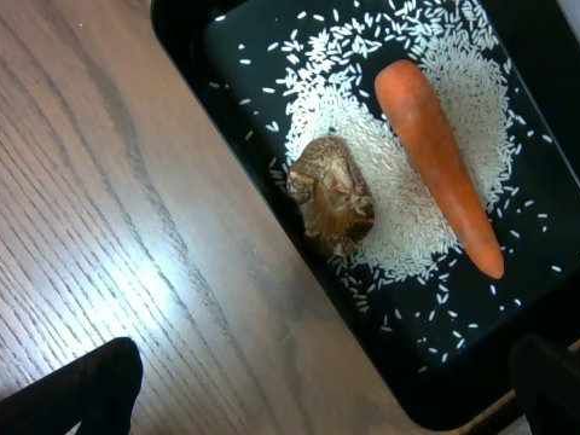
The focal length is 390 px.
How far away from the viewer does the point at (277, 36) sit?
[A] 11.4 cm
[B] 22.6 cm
[B] 22.6 cm
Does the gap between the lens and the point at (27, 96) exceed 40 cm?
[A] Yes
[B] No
[B] No
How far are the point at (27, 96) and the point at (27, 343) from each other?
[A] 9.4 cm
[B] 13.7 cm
[B] 13.7 cm
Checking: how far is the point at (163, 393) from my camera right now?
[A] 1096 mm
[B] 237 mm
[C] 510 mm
[B] 237 mm
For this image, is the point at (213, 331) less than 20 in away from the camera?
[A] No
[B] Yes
[B] Yes
